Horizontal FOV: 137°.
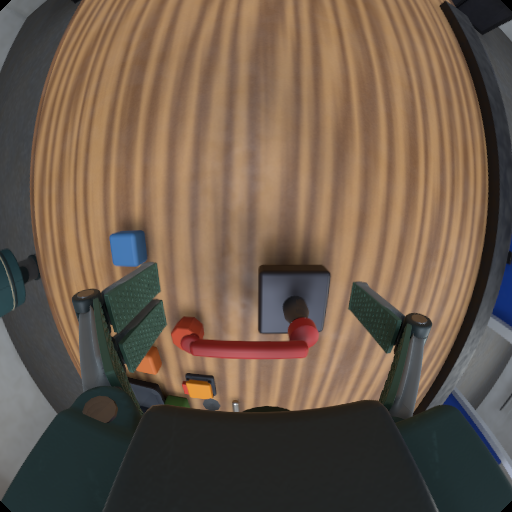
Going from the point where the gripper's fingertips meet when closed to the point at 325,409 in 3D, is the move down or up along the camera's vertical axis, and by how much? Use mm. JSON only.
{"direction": "up", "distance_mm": 16}

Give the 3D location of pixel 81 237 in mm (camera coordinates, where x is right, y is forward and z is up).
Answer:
(-382, 357, 41)

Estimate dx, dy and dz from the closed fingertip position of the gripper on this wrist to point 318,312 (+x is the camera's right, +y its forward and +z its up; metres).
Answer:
(0.097, 0.144, -0.054)

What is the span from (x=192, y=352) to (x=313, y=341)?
0.456 ft

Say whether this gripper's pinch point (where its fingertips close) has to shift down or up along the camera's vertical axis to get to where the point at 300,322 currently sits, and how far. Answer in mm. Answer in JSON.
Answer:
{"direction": "down", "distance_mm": 44}

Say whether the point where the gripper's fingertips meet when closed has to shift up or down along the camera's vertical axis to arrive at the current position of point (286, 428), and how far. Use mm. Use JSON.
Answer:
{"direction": "up", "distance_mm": 16}

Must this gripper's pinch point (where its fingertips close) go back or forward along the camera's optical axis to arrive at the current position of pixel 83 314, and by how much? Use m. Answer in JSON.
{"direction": "back", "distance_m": 0.087}

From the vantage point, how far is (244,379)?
44.0 centimetres

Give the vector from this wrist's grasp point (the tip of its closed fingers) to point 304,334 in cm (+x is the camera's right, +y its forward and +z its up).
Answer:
(5.5, 5.7, -5.5)

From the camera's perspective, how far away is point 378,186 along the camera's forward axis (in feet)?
1.08

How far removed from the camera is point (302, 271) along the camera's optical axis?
30.5 centimetres

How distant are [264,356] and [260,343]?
0.049 feet

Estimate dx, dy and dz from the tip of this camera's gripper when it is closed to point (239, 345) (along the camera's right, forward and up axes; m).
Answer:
(-0.018, 0.038, -0.059)

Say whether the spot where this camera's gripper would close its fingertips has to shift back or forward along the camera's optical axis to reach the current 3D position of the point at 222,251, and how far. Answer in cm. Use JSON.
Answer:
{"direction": "forward", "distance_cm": 19.0}

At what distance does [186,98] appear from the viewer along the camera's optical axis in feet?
0.96

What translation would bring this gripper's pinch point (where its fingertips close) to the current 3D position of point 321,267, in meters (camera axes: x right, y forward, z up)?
(0.101, 0.148, 0.017)

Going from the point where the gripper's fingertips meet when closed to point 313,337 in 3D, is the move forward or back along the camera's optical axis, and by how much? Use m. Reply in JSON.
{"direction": "forward", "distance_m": 0.058}

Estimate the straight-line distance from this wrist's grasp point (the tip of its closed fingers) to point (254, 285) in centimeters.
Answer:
20.6

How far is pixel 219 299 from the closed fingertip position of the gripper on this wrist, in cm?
22.8

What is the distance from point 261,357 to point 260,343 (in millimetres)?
15
